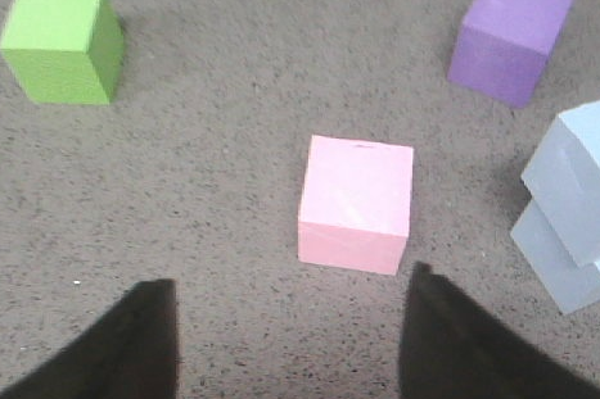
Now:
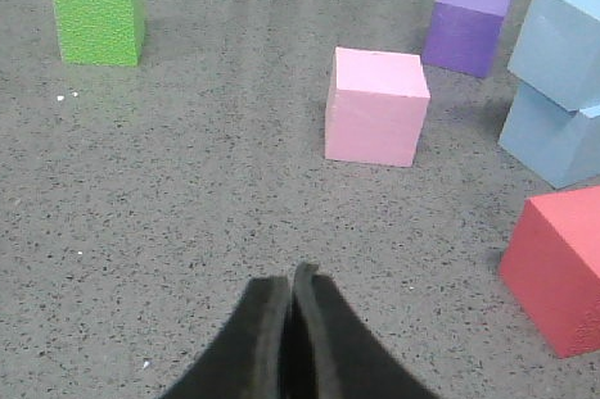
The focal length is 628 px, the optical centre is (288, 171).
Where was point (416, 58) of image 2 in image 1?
[408, 150]
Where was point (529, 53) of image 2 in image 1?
[545, 179]
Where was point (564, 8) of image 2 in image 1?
[587, 160]
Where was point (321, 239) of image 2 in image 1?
[274, 391]
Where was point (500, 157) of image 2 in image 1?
[508, 256]
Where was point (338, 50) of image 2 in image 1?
[315, 142]
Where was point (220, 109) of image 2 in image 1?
[194, 177]
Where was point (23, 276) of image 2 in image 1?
out of view
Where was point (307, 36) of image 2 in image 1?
[314, 36]
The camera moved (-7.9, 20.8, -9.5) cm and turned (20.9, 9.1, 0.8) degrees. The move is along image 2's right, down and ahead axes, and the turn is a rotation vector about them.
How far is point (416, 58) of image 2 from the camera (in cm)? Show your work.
In image 1: (408, 150)
Lens distortion: small
Corrected for the turn = (408, 150) rotated by (-20.9, -9.1, -0.8) degrees = (311, 385)
Disparity in y = 385 - 58 = 327 px
Pixels from centre = 385 - 171 = 214 px
Depth = (focal length · move down - pixels from centre · move ahead) / disparity = (628 · 20.8 - 214 · (-9.5)) / 327 = (13062.4 - (-2033)) / 327 = 15095.4 / 327 = 46.2 cm
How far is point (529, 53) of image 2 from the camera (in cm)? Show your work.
In image 1: (545, 179)
Lens distortion: small
Corrected for the turn = (545, 179) rotated by (-20.9, -9.1, -0.8) degrees = (450, 410)
Disparity in y = 410 - 53 = 357 px
Pixels from centre = 410 - 171 = 239 px
Depth = (focal length · move down - pixels from centre · move ahead) / disparity = (628 · 20.8 - 239 · (-9.5)) / 357 = (13062.4 - (-2270.5)) / 357 = 15332.9 / 357 = 42.9 cm
